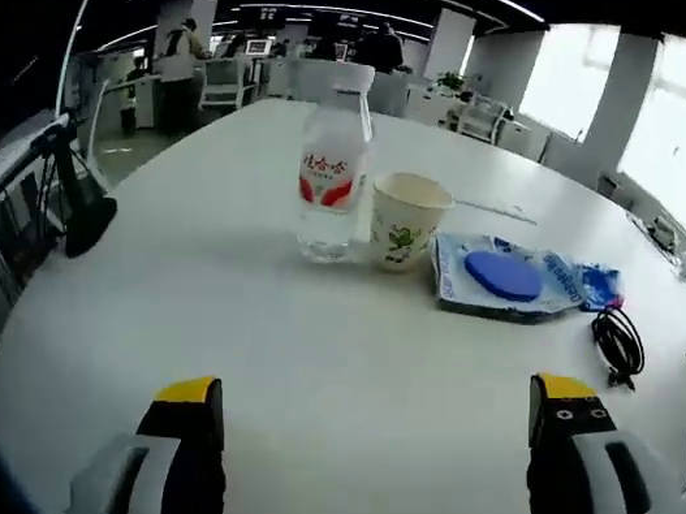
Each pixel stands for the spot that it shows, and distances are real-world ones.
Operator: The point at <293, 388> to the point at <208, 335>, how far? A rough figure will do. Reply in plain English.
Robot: The 3D distance between the point at <293, 388> and the point at <208, 335> comes to 8 centimeters.
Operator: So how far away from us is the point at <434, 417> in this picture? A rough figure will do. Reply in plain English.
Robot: The point at <434, 417> appears at a camera distance of 16 centimeters.
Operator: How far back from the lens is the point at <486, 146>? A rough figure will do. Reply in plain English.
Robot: The depth of the point at <486, 146> is 82 centimeters.
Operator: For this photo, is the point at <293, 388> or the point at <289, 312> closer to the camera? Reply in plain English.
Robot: In this photo, of the point at <293, 388> and the point at <289, 312>, the one closer to the camera is the point at <293, 388>.
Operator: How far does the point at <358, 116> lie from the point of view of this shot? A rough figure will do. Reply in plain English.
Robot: The point at <358, 116> appears at a camera distance of 18 centimeters.
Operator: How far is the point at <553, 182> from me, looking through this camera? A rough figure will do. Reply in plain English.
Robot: The point at <553, 182> has a depth from the camera of 70 centimeters.
